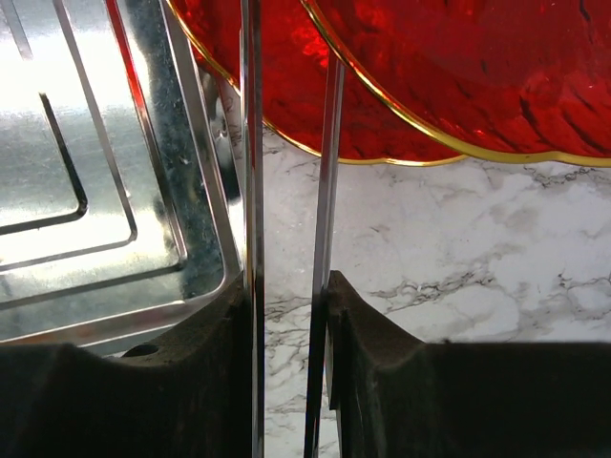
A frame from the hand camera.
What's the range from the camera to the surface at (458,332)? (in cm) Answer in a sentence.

The surface at (458,332) is at a depth of 30.3 centimetres.

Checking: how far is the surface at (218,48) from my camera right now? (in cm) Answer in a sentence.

The surface at (218,48) is at a depth of 16.9 centimetres.

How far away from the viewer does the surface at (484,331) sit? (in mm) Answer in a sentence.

The estimated depth of the surface at (484,331) from the camera is 308 millimetres.

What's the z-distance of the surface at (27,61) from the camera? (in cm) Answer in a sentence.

The surface at (27,61) sits 18.0 centimetres from the camera.

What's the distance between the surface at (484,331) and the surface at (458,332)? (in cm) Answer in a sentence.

Measured point to point, the surface at (484,331) and the surface at (458,332) are 2.4 centimetres apart.

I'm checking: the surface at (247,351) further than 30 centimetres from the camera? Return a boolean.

false

